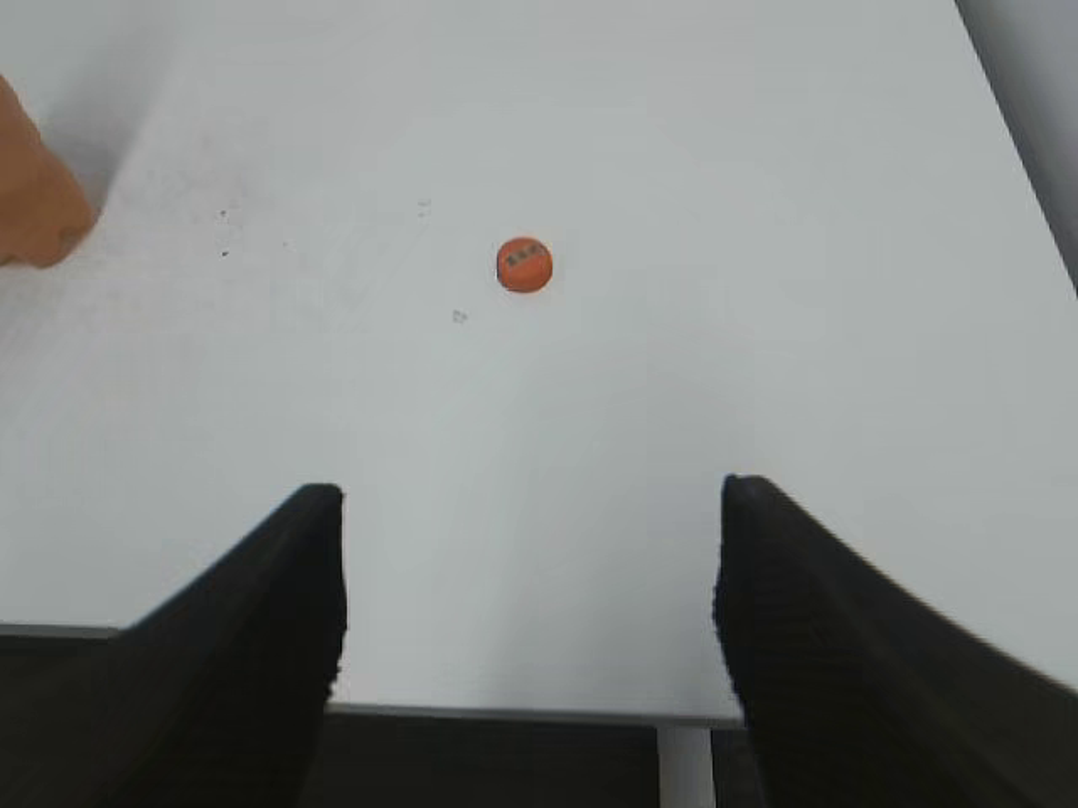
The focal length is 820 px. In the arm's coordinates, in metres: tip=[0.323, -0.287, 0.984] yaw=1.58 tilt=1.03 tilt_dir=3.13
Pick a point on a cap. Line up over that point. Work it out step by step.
Cap: pixel (524, 263)
Spot straight below the gripper: (509, 786)
Error right in the image ≈ 0.007 m
Error up in the image ≈ 0.233 m
Image right, in the arm's axes = (cos(yaw), sin(yaw)) = (cos(1.58), sin(1.58)) = (-0.009, 1.000)
Image up, in the arm's axes = (-sin(yaw), cos(yaw)) = (-1.000, -0.009)
Move = error right × image right + error up × image up = 0.007 × (-0.009, 1.000) + 0.233 × (-1.000, -0.009) = (-0.233, 0.005) m
Target = tip + move = (0.323, -0.287) + (-0.233, 0.005) = (0.090, -0.282) m
Length of the move = √((-0.233)² + 0.005²) = 0.233 m
Already lined up (within 0.02 m)? 0.233 ≥ 0.02, so no
